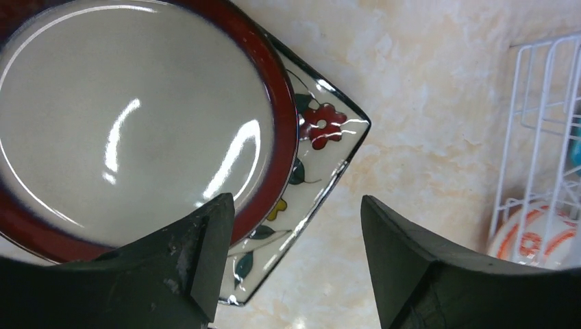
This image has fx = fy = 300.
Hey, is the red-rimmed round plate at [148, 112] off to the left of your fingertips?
yes
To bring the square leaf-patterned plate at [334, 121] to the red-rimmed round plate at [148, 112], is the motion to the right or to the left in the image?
left
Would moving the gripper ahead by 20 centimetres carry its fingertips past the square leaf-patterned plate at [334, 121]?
yes
